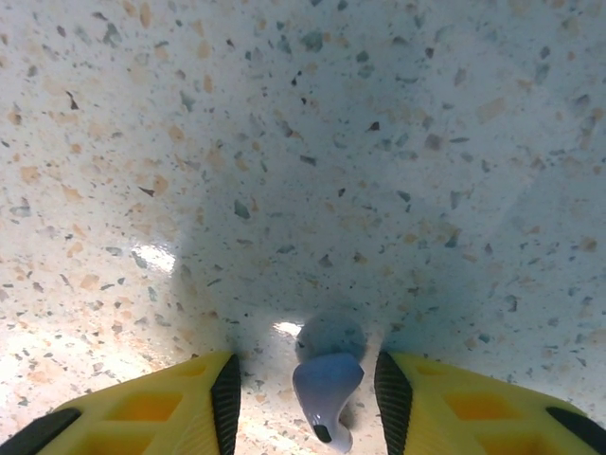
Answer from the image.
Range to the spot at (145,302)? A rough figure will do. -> 0.09 meters.
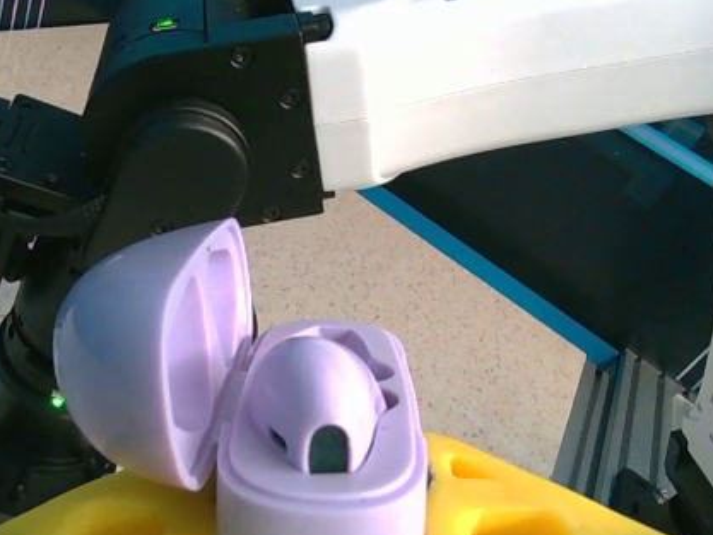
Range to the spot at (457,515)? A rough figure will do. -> 0.07 meters.
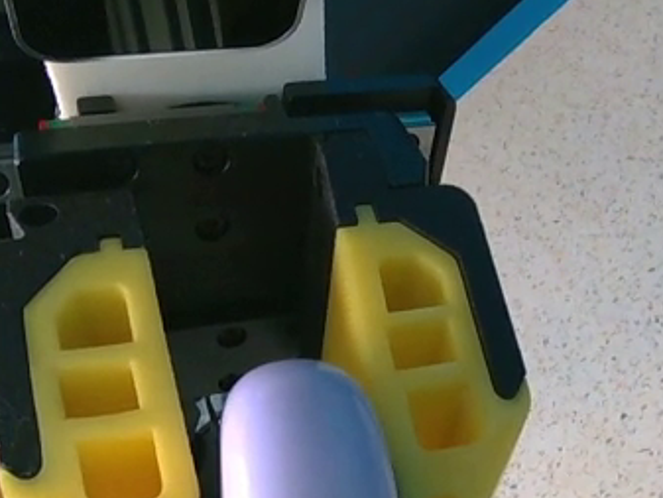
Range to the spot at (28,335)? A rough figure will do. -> 0.11 meters.
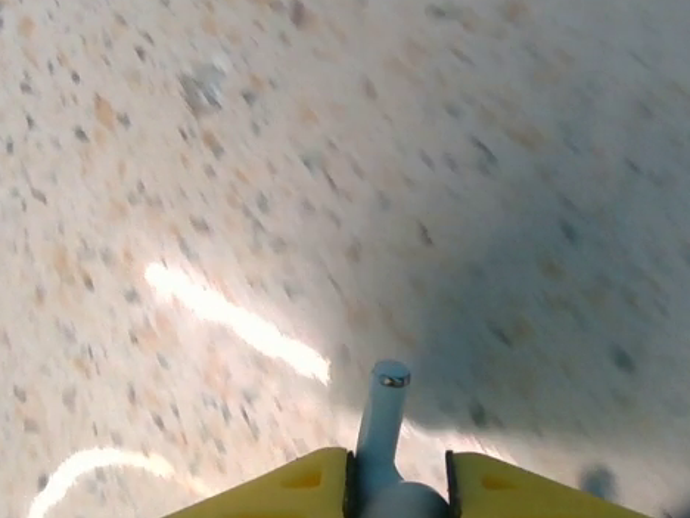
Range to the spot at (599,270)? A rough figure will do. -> 0.09 meters.
